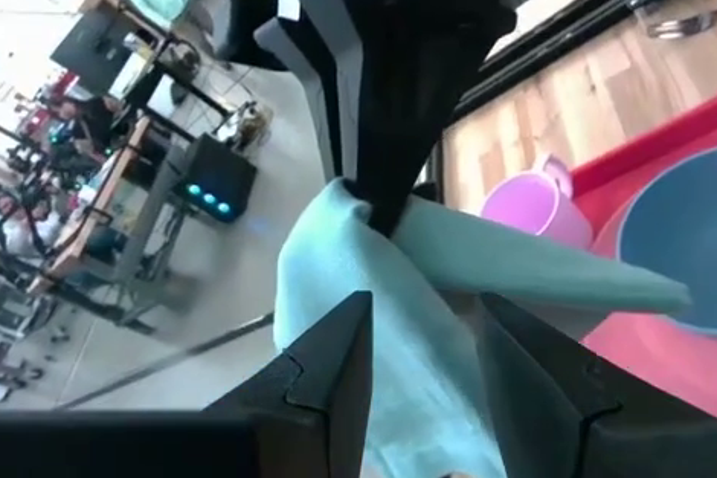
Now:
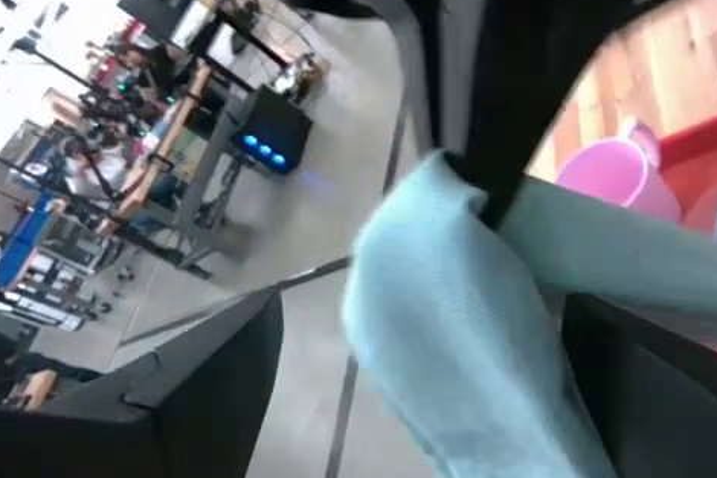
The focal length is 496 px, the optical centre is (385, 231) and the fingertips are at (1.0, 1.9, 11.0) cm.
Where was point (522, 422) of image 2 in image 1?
[425, 384]
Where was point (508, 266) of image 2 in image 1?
[394, 260]
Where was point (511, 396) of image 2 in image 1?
[411, 358]
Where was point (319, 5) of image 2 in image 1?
[250, 60]
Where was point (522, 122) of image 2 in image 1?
[404, 154]
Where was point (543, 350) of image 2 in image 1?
[441, 327]
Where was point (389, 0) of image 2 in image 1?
[299, 64]
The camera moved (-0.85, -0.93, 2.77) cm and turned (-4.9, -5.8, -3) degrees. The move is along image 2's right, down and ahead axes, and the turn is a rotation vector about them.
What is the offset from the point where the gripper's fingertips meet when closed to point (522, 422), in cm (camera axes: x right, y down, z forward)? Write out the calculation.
In image 1: (425, 384)
Lens distortion: small
Corrected for the turn = (425, 384) rotated by (4.9, 5.8, 3) degrees = (468, 343)
Disparity in y = 343 - 422 = -79 px
Pixels from centre = 343 - 231 = 112 px
Depth = (focal length * move down - pixels from centre * move ahead) / disparity = (496 * (-0.93) - 112 * 2.77) / (-79) = (-461.28 - 310.24) / (-79) = -771.52 / (-79) = 9.8 cm
Right of the camera = (x - centre x) * depth / focal length = (522 - 385) * 9.8 / 496 = 2.7 cm
Down from the camera = (y - centre y) * depth / focal length = (422 - 231) * 9.8 / 496 = 3.8 cm
From the fingertips = (right, down, depth) - fingertips = (2.7, 3.8, 9.8) - (1.0, 1.9, 11.0) = (1.7, 1.9, -1.2) cm
Would closing now pinch that exact spot? maybe
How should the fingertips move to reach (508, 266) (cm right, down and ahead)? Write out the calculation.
In image 1: (394, 260)
Lens distortion: small
Corrected for the turn = (394, 260) rotated by (4.9, 5.8, 3) degrees = (444, 219)
Disparity in x = 444 - 508 = -64 px
Pixels from centre = 444 - 385 = 59 px
Depth = (focal length * move right - pixels from centre * move ahead) / disparity = (496 * (-0.85) - 59 * 2.77) / (-64) = (-421.6 - 163.43) / (-64) = -585.03 / (-64) = 9.1 cm
Right of the camera = (x - centre x) * depth / focal length = (508 - 385) * 9.1 / 496 = 2.3 cm
Down from the camera = (y - centre y) * depth / focal length = (266 - 231) * 9.1 / 496 = 0.6 cm
From the fingertips = (right, down, depth) - fingertips = (2.3, 0.6, 9.1) - (1.0, 1.9, 11.0) = (1.3, -1.3, -1.9) cm
Would closing now pinch that exact spot? no
